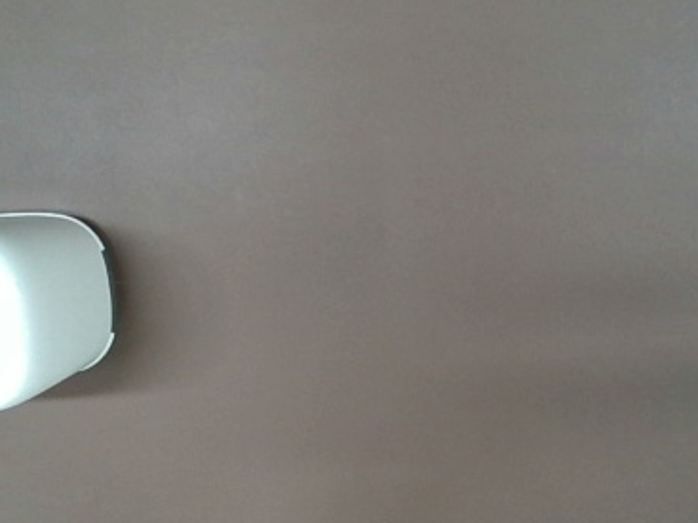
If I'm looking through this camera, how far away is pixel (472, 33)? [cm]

~60.6 centimeters

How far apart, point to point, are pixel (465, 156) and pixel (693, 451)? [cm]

~32.6 centimeters

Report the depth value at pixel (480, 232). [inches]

~24.4 inches

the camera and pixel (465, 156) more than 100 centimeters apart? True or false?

false

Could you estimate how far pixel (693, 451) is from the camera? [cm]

~63.1 centimeters

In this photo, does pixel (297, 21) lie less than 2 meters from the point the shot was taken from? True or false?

true

